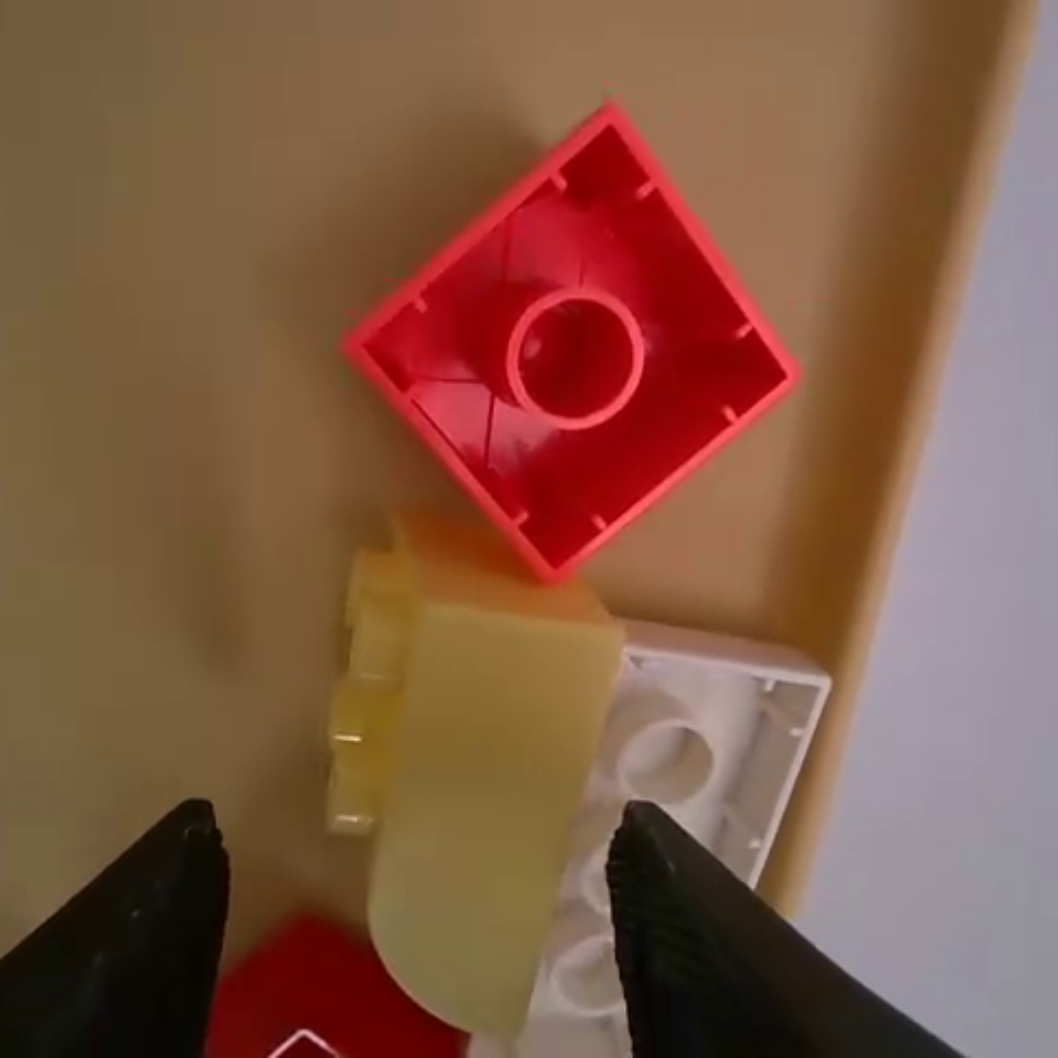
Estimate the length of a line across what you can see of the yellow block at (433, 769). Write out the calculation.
Actual size ~ 2.8 cm
Edge pixels: (331, 743), (577, 806)
Size in pixels = sqrt((577 - 331)**2 + (806 - 743)**2) = 254 px
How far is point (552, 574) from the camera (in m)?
0.09
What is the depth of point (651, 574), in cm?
10.9
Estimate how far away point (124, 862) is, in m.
0.08
